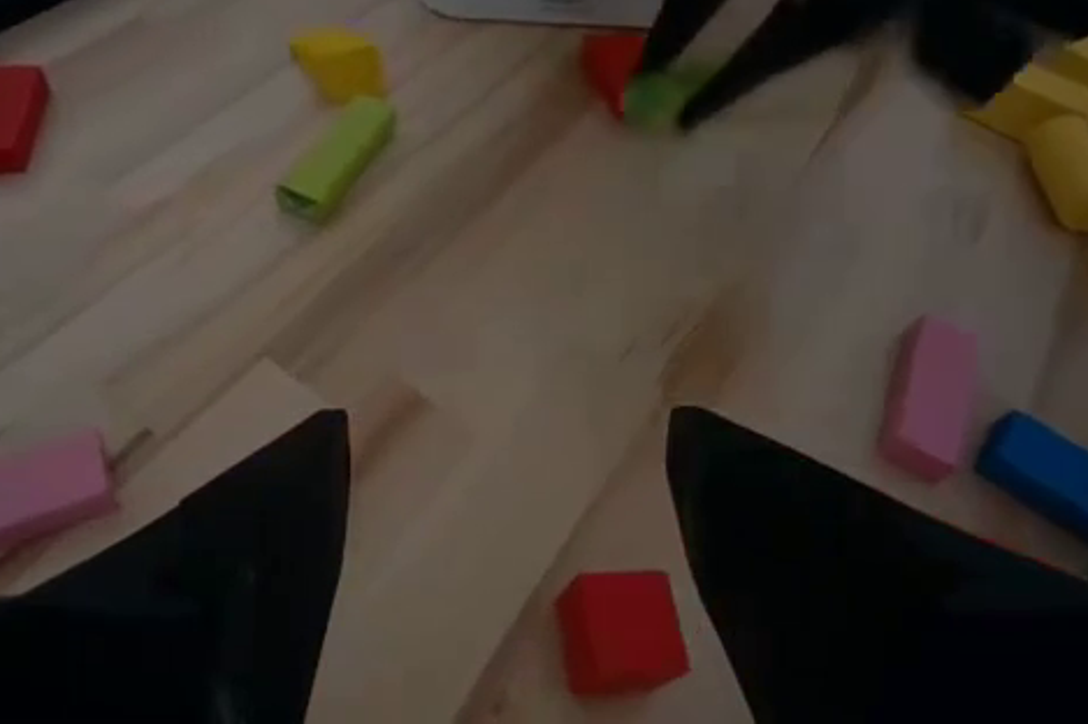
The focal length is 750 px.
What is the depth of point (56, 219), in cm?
33.2
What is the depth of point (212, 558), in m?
0.063
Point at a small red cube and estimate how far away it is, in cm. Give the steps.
Pixel: (615, 606)
Endpoints: (563, 639), (678, 623)
Apparent span = sqrt((678 - 563)^2 + (639 - 623)^2) = 116 px
Real span ≈ 3.6 cm
Distance from the camera = focal length * real span / apparent span = 750 * 3.6 / 116 = 23.3 cm
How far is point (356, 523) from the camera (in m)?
0.266
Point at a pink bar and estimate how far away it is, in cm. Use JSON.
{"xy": [17, 495], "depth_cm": 24.5}
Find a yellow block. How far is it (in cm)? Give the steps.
Pixel: (337, 59)
Endpoints: (305, 71), (380, 57)
Apparent span = sqrt((380 - 305)^2 + (71 - 57)^2) = 76 px
Real span ≈ 4.1 cm
Distance from the camera = focal length * real span / apparent span = 750 * 4.1 / 76 = 40.5 cm
